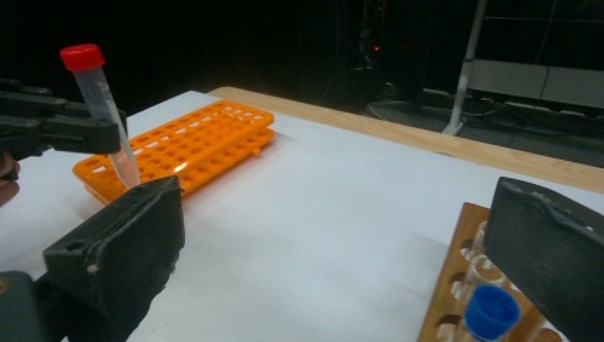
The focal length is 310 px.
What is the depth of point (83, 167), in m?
0.37
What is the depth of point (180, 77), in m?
1.38
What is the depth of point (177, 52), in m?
1.34
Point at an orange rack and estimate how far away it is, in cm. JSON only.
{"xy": [195, 146], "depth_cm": 39.4}
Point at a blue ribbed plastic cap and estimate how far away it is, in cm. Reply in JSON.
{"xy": [492, 317], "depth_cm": 11.5}
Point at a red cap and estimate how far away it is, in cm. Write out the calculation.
Position in the image: (83, 57)
Edge pixels: (79, 46), (85, 71)
Span in the image = sqrt((85 - 79)^2 + (71 - 46)^2) = 26 px
Physical span ≈ 1.6 cm
Distance = focal length * physical span / span in the image = 310 * 1.6 / 26 = 19.1 cm
